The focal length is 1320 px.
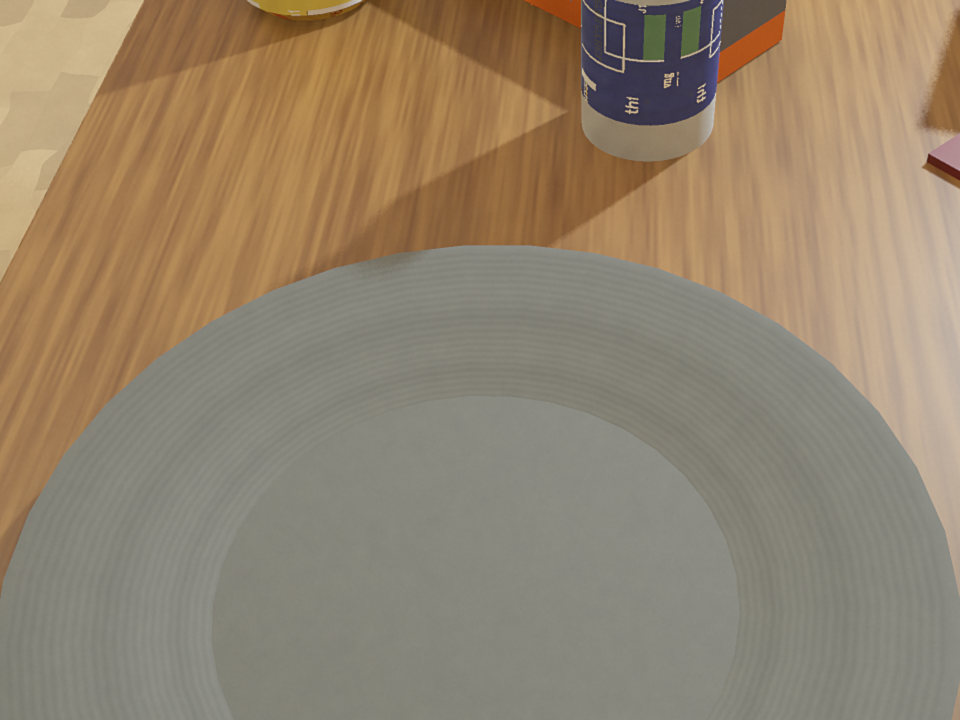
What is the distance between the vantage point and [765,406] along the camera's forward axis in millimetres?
354

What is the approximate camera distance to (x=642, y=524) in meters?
0.341

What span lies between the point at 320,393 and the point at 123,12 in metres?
1.565

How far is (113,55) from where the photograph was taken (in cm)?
172.1

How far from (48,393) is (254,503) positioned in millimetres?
83

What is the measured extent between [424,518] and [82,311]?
0.469 ft

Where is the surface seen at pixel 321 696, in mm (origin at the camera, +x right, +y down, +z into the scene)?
(-37, 80, 311)

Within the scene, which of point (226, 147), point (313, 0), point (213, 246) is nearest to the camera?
point (213, 246)

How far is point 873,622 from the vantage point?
1.001 feet

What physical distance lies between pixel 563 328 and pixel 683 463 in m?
0.056

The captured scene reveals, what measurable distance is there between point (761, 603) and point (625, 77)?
18.9cm

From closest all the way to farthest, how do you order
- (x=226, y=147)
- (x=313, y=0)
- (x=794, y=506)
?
(x=794, y=506)
(x=226, y=147)
(x=313, y=0)

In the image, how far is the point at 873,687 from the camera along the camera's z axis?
0.293 metres

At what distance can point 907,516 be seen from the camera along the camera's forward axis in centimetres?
32.1

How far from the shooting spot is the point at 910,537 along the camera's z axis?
1.041ft

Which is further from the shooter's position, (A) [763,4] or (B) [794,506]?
(A) [763,4]

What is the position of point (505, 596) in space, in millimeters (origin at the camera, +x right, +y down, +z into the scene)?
(6, 59, 328)

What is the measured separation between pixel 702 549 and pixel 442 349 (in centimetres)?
9.7

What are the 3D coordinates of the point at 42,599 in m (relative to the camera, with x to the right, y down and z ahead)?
(-0.106, 0.058, 0.320)

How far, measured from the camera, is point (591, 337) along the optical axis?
0.379 metres

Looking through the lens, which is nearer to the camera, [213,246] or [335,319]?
[335,319]

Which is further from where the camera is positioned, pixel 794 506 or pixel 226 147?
pixel 226 147

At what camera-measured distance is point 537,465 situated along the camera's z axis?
14.03 inches
